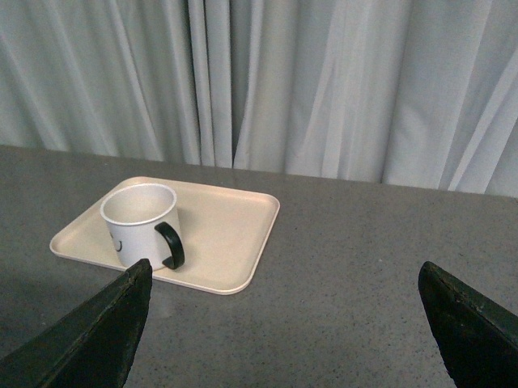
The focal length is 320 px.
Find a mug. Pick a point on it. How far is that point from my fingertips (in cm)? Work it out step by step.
Where the fingertips would meet: at (284, 270), depth ≈ 10.0 cm
Mug: at (139, 213), depth ≈ 45.8 cm
Forward = object depth - fingertip depth = 45.8 - 10.0 = 35.8 cm
Right of the fingertips ≈ -17.8 cm
Down from the fingertips ≈ 0.0 cm
Total distance = √(forward² + right² + down²) = √(35.8² + (-17.8)² + 0.0²) = 40.0 cm
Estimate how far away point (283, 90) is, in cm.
58.0
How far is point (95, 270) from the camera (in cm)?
43.3
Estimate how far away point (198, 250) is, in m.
0.462
